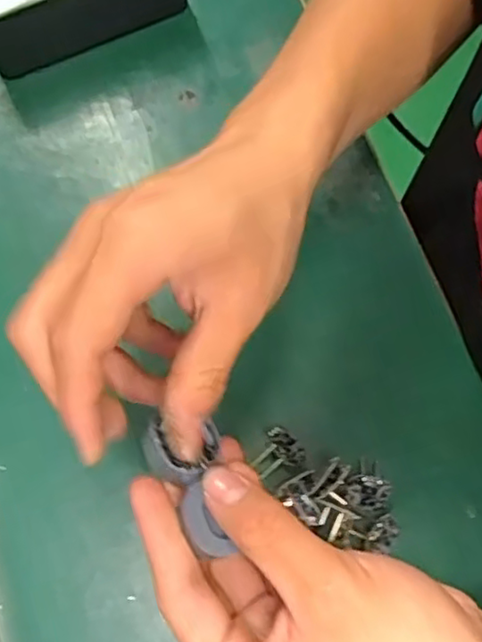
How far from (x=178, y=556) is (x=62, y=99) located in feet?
1.06

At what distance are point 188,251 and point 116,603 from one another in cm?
20.6

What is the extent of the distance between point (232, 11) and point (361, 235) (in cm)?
18.1

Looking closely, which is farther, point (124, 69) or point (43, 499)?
point (124, 69)

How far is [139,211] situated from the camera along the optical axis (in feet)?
0.70

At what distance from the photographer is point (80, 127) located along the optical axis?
0.42 m

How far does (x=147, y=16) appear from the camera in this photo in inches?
17.24

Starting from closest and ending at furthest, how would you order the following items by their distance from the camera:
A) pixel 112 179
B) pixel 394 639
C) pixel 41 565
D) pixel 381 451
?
pixel 394 639, pixel 41 565, pixel 381 451, pixel 112 179

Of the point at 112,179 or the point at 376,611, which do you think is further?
the point at 112,179

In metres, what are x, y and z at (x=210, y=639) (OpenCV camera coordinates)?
(-0.010, 0.103, 0.199)

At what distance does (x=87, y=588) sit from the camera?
0.33 m

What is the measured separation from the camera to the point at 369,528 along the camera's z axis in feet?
1.10

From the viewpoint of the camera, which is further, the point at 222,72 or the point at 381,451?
the point at 222,72

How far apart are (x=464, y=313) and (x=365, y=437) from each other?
8.9 centimetres

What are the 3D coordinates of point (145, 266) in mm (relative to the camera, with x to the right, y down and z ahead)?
(-31, -17, 212)

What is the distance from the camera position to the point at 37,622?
1.041 feet

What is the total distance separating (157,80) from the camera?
429 millimetres

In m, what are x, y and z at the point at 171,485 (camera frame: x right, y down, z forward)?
(-0.026, 0.061, 0.235)

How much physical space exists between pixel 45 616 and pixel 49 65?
1.086ft

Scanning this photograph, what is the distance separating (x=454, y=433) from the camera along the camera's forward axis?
0.36 meters

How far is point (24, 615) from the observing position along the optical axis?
12.52 inches

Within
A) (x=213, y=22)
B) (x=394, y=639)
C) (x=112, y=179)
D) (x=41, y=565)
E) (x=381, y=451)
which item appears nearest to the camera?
(x=394, y=639)

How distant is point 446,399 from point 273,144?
0.619 feet
